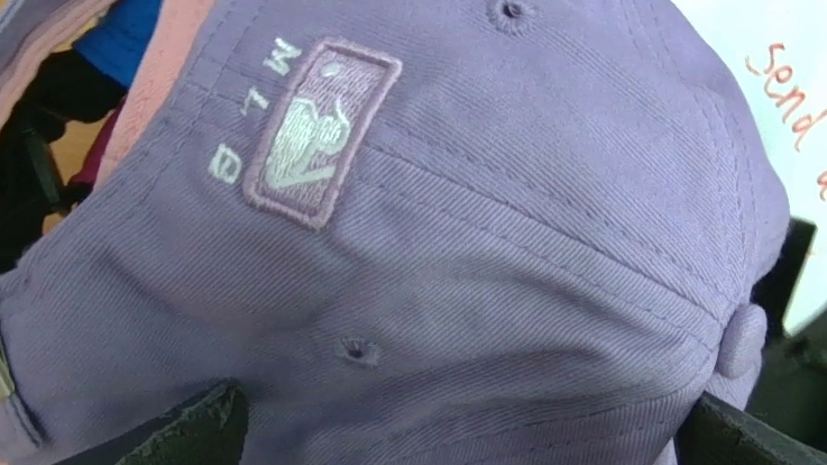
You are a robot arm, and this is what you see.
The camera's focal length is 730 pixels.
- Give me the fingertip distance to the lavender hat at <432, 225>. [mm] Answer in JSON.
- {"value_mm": 46}
